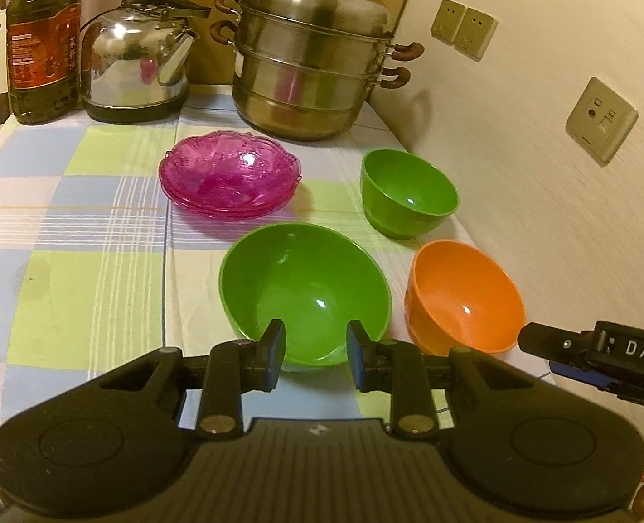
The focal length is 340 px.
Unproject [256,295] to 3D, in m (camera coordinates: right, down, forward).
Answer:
(-0.064, 0.034, 0.328)

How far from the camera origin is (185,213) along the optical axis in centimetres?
40.6

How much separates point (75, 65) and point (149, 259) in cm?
46.0

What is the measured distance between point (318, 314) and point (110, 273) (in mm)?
235

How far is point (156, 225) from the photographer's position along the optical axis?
1.260 ft

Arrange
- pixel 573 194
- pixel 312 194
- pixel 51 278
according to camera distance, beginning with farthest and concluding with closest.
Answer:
1. pixel 312 194
2. pixel 573 194
3. pixel 51 278

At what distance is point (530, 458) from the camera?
0.045 meters

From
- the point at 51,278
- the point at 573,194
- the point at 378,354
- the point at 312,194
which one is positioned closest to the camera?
the point at 378,354

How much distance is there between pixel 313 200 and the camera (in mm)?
490

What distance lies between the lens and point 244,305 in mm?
305

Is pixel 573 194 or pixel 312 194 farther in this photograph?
pixel 312 194

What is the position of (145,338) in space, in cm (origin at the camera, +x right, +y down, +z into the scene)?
(-17.1, 7.6, 29.1)

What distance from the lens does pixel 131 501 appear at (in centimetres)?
3.7

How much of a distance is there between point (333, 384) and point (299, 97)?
17.39 inches

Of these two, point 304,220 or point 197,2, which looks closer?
point 304,220

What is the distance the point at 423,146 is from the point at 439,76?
153 mm

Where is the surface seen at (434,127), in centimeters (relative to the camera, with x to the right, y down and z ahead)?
(22.6, -26.4, 61.0)

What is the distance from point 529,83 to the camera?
388 millimetres

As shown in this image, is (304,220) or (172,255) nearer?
(172,255)

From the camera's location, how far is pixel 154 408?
62 mm

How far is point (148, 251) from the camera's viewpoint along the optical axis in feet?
1.171

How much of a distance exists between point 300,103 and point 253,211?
25.6 cm

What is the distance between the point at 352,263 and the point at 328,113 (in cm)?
33.6
